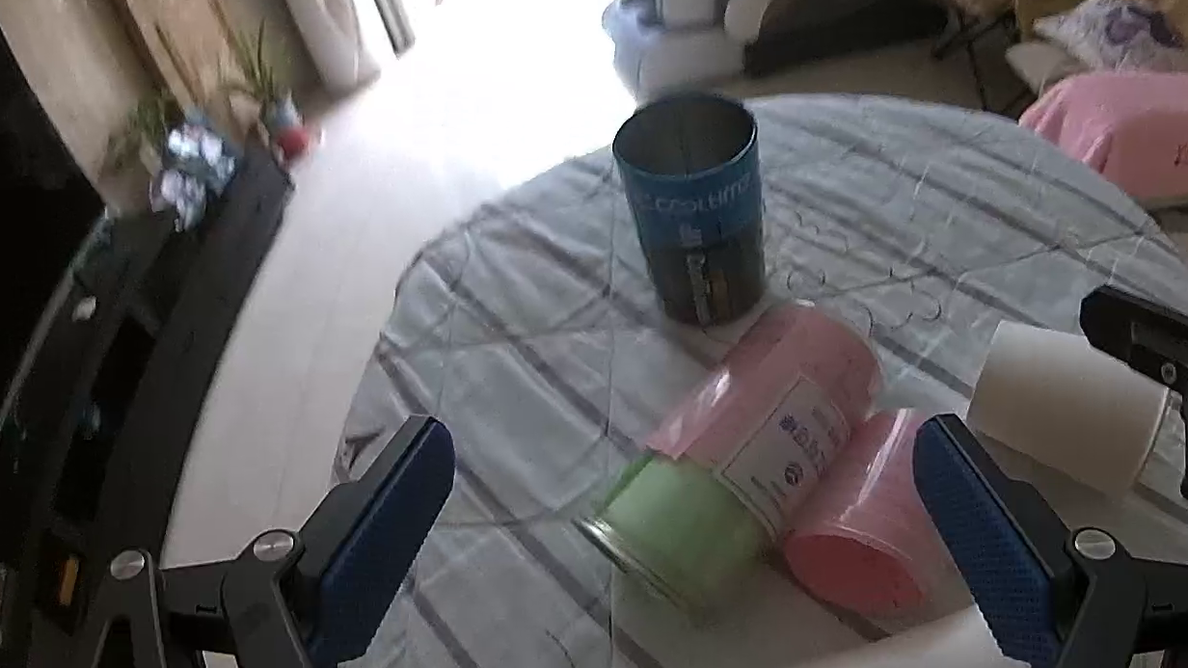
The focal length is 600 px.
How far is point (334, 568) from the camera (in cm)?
6.5
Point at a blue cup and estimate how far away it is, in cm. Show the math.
Location: (689, 151)
Opposite edges: (672, 95), (737, 317)
Apparent span = sqrt((737 - 672)**2 + (317 - 95)**2) = 231 px
Actual span ~ 12.1 cm
Distance = focal length * actual span / apparent span = 600 * 12.1 / 231 = 31.4 cm
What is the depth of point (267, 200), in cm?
157.6
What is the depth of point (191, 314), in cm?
117.6
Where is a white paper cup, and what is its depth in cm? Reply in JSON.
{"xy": [1048, 395], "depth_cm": 21.1}
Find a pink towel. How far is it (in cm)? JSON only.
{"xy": [1161, 134], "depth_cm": 64.5}
